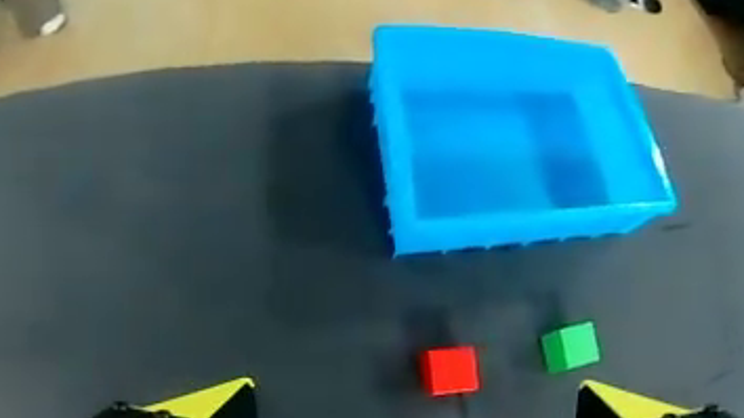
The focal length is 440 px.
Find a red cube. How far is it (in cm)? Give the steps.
Pixel: (448, 372)
Edge pixels: (421, 374), (475, 368)
Span in pixels = sqrt((475 - 421)**2 + (374 - 368)**2) = 54 px
True span ~ 3.5 cm
Distance from the camera = focal length * true span / span in pixels = 440 * 3.5 / 54 = 28.5 cm
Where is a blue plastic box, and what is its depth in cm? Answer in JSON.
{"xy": [513, 137], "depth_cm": 38.2}
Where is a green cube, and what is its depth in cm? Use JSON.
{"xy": [570, 347], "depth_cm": 29.2}
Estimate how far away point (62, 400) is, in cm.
21.7
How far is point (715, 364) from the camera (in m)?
0.348
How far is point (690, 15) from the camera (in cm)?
201.1
